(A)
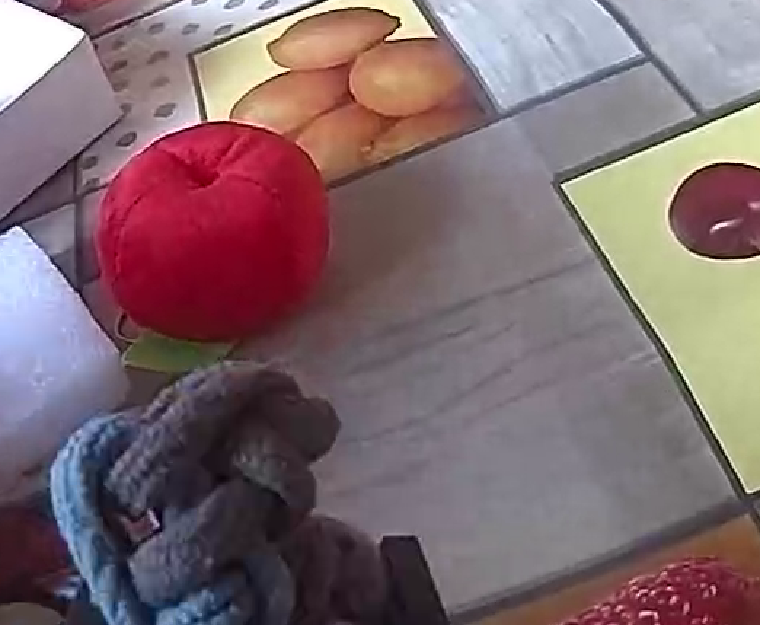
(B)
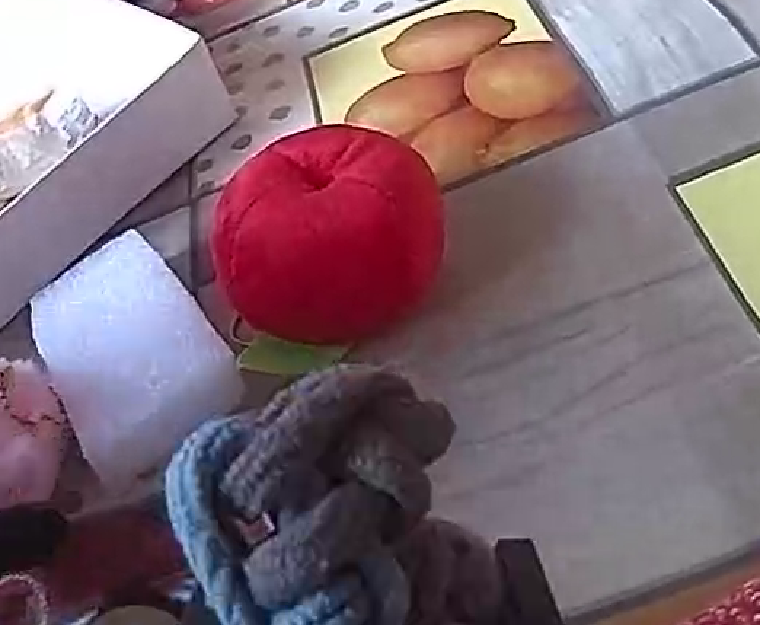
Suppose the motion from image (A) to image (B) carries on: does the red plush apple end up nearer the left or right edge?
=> right
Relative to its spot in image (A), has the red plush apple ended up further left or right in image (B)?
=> right
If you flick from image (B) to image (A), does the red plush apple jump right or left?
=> left
